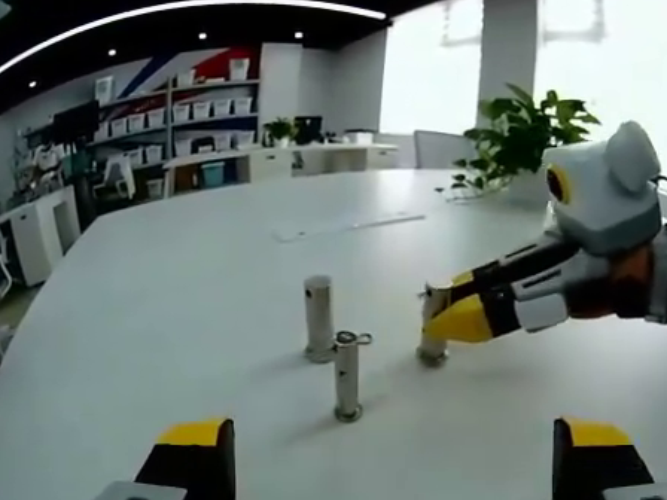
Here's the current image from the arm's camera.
Operator: What's the depth of the bare pin at (317, 316) in this frame? (in metres) Round it. Number only.
Robot: 0.2
Operator: Say how far the surface at (425, 55) is from the cottered pin at (347, 377). (in metres) Round it. Number only.
Robot: 4.2
Operator: what is distance of the surface at (451, 37) to the camera
(in metres) Round it. Number only.
Robot: 2.9
Operator: i need the depth for the surface at (425, 55)
(in metres) Round it. Number only.
Robot: 3.3
Operator: Depth comparison between the surface at (375, 479) and the surface at (436, 61): which is farther?
Robot: surface at (436, 61)
Operator: Which would the camera see as farther away: the cottered pin at (347, 377) or the surface at (447, 128)?
Robot: surface at (447, 128)
